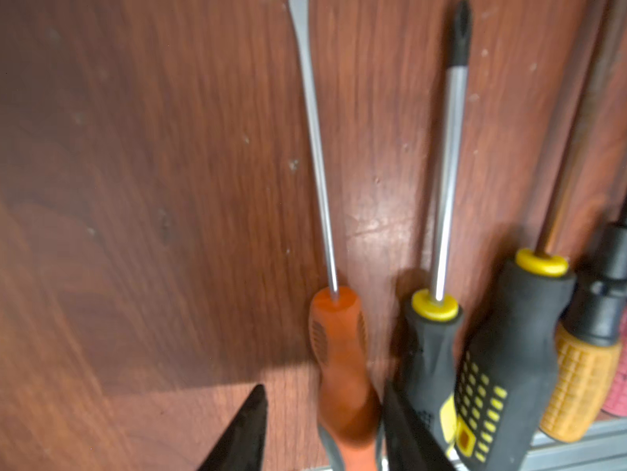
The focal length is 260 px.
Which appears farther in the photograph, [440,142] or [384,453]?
[384,453]

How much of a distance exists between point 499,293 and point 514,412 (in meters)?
0.040

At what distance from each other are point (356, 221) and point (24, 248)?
0.302 feet

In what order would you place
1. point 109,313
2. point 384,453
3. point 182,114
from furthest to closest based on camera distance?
point 384,453 → point 109,313 → point 182,114

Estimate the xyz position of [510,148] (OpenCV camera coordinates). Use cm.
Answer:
(5.9, -2.4, 7.6)

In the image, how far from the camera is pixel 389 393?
87 millimetres

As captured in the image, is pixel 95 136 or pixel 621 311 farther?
pixel 621 311

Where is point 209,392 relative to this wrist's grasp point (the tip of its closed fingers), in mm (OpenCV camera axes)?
(-46, 6, 11)

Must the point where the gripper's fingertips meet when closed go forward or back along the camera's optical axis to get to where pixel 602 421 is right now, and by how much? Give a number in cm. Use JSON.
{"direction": "forward", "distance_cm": 5.6}

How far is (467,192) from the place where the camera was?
0.080 m

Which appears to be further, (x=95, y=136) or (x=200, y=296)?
(x=200, y=296)

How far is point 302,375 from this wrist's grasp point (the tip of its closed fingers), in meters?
0.016

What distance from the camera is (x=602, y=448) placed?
16.3 cm

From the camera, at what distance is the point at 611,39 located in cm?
6.1

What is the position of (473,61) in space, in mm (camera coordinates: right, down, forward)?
(41, -42, 66)

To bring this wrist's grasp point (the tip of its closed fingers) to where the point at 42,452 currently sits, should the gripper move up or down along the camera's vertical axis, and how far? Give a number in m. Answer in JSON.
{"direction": "down", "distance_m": 0.029}

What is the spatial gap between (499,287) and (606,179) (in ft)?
0.157

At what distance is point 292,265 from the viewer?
86 mm

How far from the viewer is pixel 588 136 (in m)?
0.069

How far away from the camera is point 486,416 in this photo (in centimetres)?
9.4

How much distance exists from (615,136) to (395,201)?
0.071 meters

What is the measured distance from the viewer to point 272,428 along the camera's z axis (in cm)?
11.9

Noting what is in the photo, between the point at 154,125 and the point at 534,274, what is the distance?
11.4 centimetres

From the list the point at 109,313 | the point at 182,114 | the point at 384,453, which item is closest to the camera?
the point at 182,114

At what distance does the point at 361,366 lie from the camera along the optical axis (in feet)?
0.276

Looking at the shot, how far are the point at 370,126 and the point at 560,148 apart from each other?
6.1 centimetres

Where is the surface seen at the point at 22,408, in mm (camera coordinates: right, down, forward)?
(-103, 58, 100)
